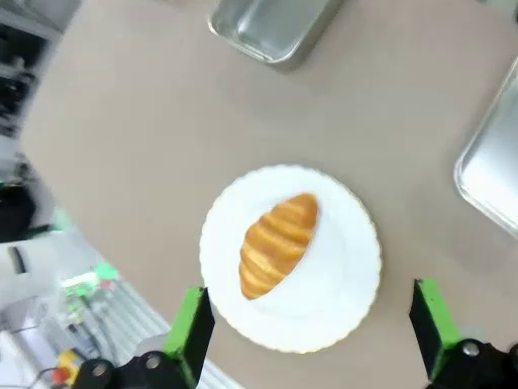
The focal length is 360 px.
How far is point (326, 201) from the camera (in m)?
0.405
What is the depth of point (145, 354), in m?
0.097
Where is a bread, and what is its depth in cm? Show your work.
Position in the image: (277, 232)
Edge pixels: (240, 279), (317, 202)
Span in the image = √((317 − 240)² + (279 − 202)²) = 109 px
Actual span ≈ 12.8 cm
Depth = focal length × actual span ÷ span in the image = 360 × 12.8 ÷ 109 = 42.3 cm
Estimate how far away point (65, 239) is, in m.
0.666
